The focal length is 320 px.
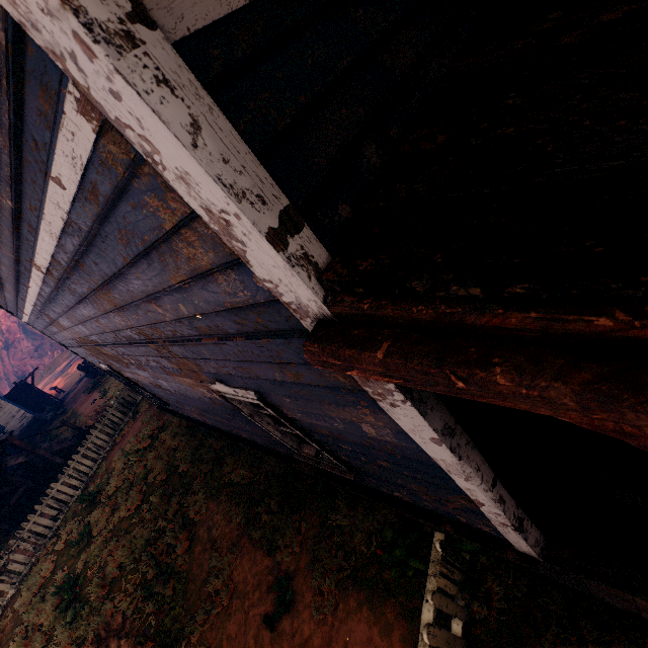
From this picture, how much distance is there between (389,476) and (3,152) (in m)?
3.29

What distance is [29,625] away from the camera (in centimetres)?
816

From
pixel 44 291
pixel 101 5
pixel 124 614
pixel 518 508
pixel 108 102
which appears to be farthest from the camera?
pixel 124 614

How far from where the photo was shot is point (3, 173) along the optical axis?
4.98 ft

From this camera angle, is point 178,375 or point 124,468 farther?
point 124,468

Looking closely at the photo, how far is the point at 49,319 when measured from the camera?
209 inches

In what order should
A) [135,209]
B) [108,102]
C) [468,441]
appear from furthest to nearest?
[468,441] > [135,209] > [108,102]

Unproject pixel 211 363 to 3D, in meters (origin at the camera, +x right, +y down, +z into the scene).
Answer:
(-0.93, 0.33, 2.67)

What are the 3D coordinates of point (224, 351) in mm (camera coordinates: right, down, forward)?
(-670, 187, 2176)

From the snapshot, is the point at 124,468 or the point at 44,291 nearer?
the point at 44,291

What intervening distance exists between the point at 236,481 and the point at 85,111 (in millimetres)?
7962

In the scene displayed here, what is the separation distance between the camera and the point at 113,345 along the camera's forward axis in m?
4.28

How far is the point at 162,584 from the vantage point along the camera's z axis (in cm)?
676

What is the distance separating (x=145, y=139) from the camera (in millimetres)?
873

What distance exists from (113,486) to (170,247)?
40.6 feet

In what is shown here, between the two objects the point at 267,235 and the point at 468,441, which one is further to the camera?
the point at 468,441

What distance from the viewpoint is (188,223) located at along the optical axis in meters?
1.17

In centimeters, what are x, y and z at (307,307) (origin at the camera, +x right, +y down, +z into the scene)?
(-6, -6, 120)

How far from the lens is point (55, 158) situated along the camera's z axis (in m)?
1.19

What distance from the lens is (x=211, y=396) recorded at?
3.95 metres

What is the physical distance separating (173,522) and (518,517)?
26.7ft

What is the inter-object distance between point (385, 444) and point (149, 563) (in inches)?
320

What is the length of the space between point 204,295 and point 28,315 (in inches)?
270
